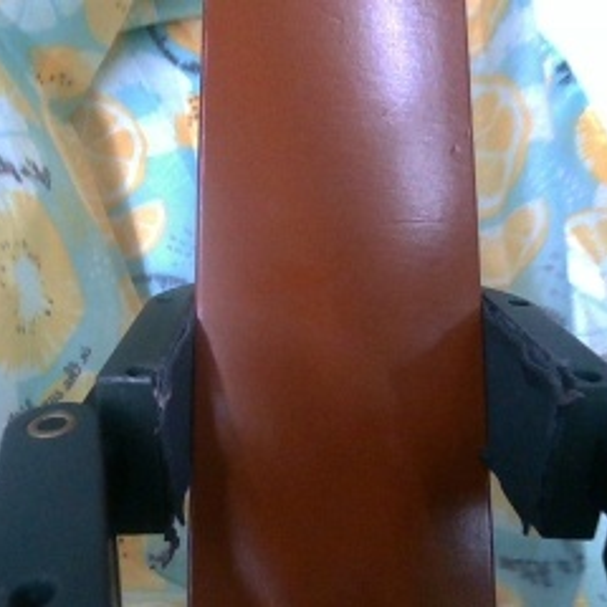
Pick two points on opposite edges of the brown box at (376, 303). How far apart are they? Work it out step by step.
True size: about 4.3 cm
Edges: (198, 303), (479, 303)
Apparent size = 479 - 198 = 281 px
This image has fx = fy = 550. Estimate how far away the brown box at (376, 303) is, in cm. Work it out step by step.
Depth = focal length * true size / apparent size = 550 * 4.3 / 281 = 8.4 cm
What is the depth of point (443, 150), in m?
0.088
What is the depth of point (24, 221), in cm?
13.8
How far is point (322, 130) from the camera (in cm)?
8.8
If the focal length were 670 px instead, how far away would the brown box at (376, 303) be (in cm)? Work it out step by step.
Depth = focal length * true size / apparent size = 670 * 4.3 / 281 = 10.3 cm
